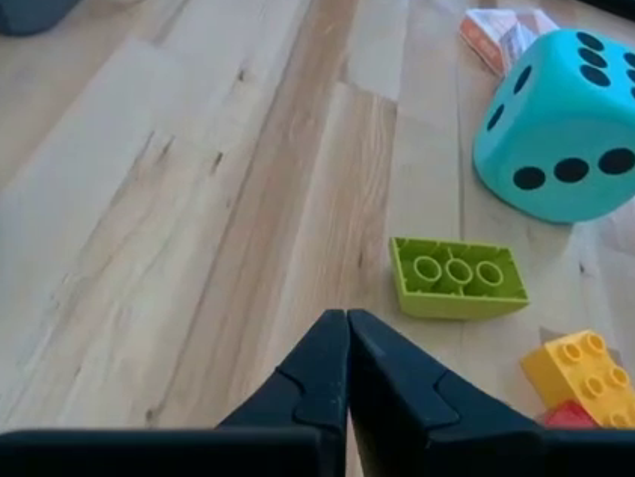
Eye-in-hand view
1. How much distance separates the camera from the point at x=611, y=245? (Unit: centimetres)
30.4 centimetres
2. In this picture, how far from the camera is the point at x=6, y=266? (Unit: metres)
0.191 metres
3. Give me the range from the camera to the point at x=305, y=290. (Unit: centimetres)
22.3 centimetres
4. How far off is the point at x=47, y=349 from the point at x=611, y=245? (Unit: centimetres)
31.1 centimetres
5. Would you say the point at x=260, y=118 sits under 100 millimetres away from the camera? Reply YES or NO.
NO
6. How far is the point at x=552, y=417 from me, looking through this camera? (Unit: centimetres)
18.7 centimetres
